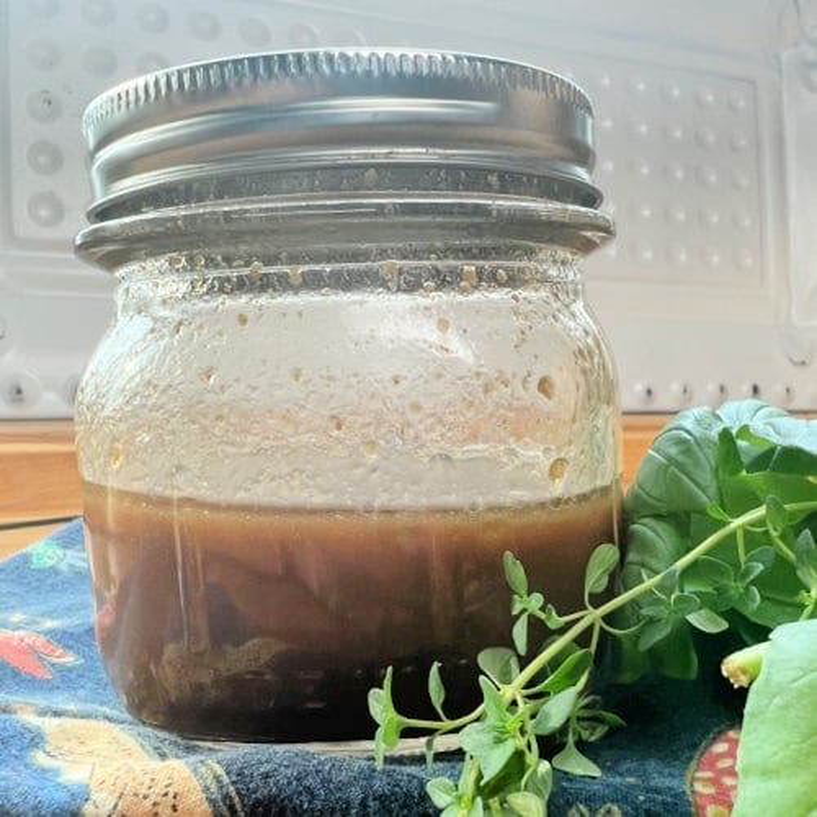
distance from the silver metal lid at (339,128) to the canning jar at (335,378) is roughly 1.4 inches
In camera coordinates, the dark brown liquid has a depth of 10.6 inches.
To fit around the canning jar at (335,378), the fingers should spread 2.9 inches.
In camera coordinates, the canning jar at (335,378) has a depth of 10.9 inches.
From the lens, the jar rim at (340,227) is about 10.8 inches away.
